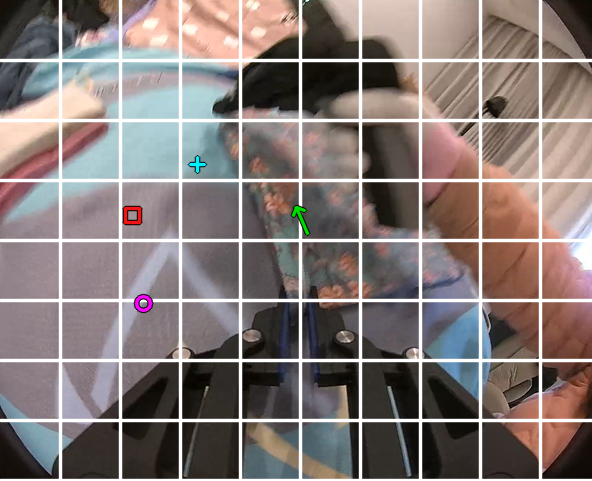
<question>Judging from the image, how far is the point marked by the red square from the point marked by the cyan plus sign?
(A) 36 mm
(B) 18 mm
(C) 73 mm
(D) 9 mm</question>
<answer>(C)</answer>
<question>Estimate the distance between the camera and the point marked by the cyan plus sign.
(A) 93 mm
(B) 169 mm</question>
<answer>(B)</answer>
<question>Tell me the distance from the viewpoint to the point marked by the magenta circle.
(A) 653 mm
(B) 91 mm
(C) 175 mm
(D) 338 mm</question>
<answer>(B)</answer>
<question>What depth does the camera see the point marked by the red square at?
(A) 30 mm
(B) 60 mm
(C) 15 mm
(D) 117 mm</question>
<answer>(D)</answer>
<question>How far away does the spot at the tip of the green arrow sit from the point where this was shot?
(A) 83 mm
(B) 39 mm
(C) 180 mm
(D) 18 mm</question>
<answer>(C)</answer>
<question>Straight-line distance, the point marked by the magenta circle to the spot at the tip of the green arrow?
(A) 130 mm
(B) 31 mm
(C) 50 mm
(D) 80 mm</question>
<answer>(A)</answer>
